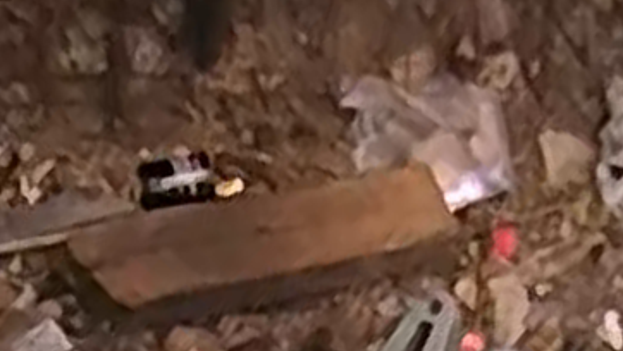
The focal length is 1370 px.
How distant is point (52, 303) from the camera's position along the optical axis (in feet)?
4.963

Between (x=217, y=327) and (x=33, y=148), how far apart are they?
30.0cm

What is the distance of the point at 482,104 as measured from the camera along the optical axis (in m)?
1.675

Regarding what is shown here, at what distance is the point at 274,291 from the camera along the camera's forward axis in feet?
5.300

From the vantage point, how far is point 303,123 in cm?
166.3

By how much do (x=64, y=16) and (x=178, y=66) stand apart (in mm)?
149

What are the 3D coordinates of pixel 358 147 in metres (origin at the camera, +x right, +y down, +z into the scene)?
(0.056, -0.034, 1.657)

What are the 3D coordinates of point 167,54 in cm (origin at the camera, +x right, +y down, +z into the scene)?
(-16.8, -14.2, 159.6)

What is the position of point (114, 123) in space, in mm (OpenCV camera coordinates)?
(-235, -63, 1624)

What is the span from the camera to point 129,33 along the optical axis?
61.57 inches

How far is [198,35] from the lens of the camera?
1.584 m

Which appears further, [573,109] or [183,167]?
[573,109]

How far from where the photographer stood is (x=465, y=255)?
5.476ft

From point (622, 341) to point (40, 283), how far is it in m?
0.698

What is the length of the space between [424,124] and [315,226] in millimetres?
185

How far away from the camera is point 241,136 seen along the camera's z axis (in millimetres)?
1659

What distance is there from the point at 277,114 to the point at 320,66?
79 millimetres

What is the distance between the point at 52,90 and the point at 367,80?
1.235 feet

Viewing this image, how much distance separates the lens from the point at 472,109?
167.3 cm

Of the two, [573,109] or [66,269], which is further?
[573,109]
